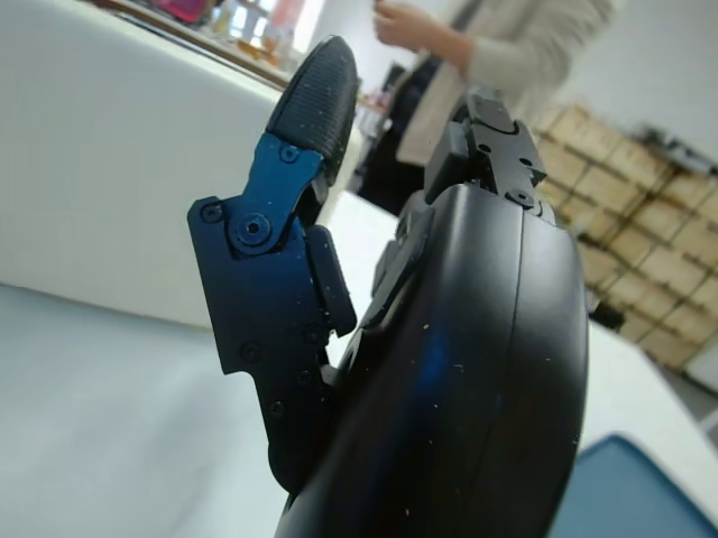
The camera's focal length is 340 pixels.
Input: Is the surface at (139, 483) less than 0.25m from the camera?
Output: Yes.
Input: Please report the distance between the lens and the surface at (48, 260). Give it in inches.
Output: Around 7.2in.
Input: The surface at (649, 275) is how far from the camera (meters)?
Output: 2.662m from the camera.
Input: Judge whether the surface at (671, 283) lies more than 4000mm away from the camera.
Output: No.
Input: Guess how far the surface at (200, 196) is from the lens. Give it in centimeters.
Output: Depth: 17.7cm.
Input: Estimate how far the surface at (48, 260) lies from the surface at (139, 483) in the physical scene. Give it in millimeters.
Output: approx 127mm
